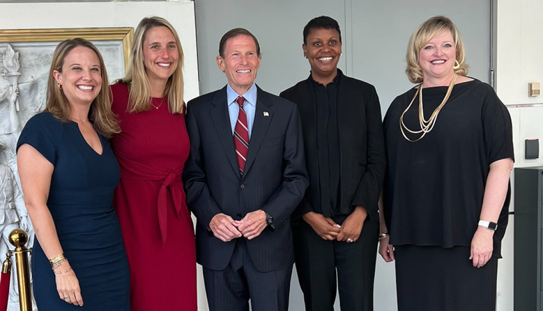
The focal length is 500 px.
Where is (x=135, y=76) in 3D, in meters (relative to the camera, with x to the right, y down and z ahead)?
(-0.67, -0.39, 2.46)

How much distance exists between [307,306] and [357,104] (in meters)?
1.17

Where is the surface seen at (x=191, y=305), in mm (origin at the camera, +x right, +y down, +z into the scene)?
(-402, 758, 2520)

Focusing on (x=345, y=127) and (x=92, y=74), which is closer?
(x=92, y=74)

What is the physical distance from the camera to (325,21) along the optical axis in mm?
2830

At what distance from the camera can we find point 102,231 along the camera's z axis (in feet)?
6.96

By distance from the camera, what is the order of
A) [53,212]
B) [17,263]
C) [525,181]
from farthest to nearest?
[525,181]
[17,263]
[53,212]

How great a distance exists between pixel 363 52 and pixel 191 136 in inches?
74.8

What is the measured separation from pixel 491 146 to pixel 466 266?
0.59 metres

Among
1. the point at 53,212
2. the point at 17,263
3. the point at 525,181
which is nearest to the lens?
the point at 53,212

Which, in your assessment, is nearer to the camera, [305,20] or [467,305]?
[467,305]

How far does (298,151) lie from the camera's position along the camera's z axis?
2.52 meters

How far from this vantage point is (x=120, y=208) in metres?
2.37

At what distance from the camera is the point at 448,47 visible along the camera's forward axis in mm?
2484

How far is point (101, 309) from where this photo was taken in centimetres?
212

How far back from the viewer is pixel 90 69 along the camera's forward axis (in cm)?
217

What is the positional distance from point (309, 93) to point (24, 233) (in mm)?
1629

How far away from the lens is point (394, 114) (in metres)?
2.67

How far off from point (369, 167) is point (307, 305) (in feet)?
2.78

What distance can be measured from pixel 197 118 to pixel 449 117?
4.12ft

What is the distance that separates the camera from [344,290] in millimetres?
2738

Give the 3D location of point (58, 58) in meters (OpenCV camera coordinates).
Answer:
(-0.91, -0.42, 2.14)

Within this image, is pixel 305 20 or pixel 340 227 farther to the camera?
pixel 305 20
